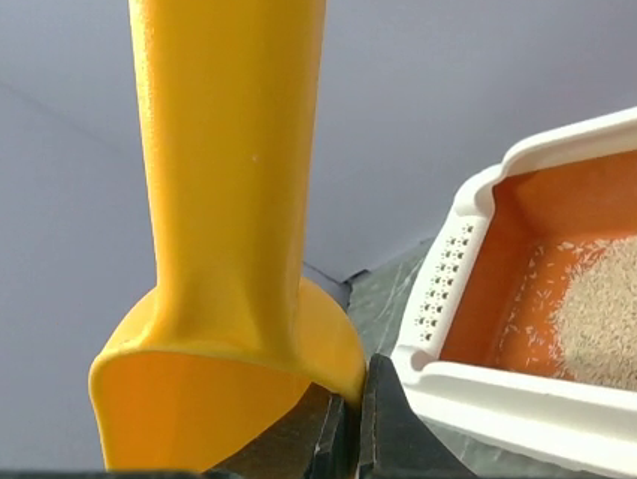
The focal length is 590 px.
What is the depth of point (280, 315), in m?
0.106
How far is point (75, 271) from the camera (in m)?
0.729
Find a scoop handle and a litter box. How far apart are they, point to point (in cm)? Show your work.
Scoop handle: at (228, 15), depth ≈ 8.0 cm
Litter box: at (540, 199), depth ≈ 62.8 cm
Gap in the image plane ≈ 20.3 cm
Depth gap = 62.8 − 8.0 = 54.8 cm
Straight-line distance = √(gap in the image plane² + depth gap²) = √(20.3² + 54.8²) = 58.4 cm
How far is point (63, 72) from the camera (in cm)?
70.9
